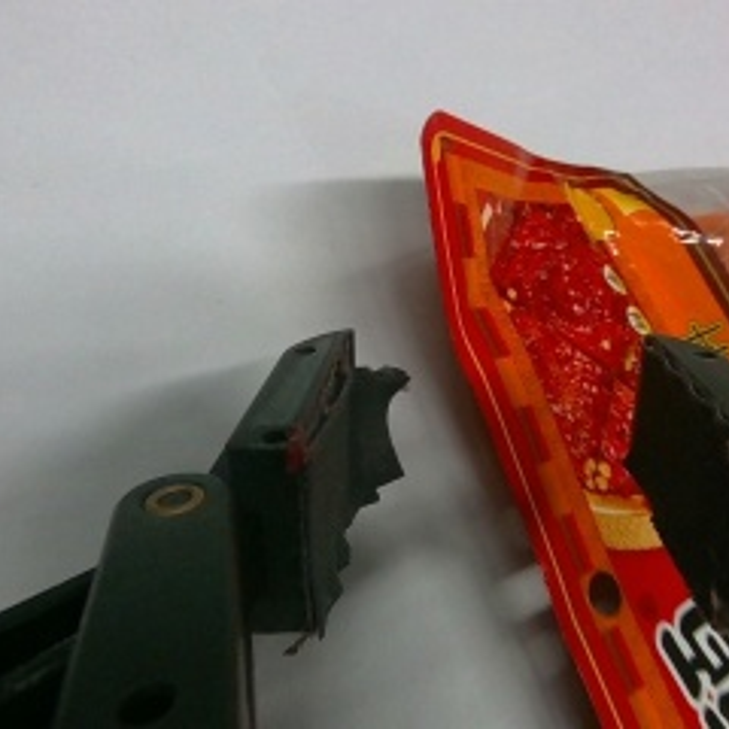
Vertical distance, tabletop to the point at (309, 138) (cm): 0.0
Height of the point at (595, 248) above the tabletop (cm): 1.6
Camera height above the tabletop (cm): 12.3
